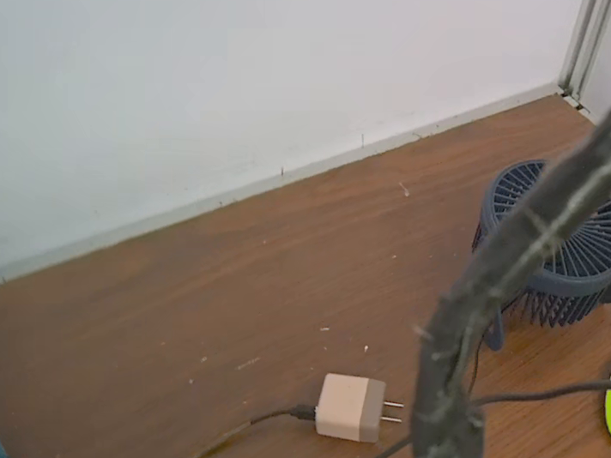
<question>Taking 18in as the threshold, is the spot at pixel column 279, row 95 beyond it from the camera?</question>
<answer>yes</answer>
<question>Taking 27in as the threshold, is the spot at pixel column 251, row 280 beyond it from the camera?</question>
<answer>no</answer>
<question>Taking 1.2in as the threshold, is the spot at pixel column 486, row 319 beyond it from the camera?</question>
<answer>yes</answer>
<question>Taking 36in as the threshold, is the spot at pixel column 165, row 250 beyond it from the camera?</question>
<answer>no</answer>
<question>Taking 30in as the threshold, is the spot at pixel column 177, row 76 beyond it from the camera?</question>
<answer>no</answer>
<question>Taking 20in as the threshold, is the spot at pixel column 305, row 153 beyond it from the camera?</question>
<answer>yes</answer>
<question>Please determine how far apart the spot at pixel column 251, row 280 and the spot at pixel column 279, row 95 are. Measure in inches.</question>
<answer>about 6.4in</answer>
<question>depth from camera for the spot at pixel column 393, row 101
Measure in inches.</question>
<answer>about 26.0in</answer>
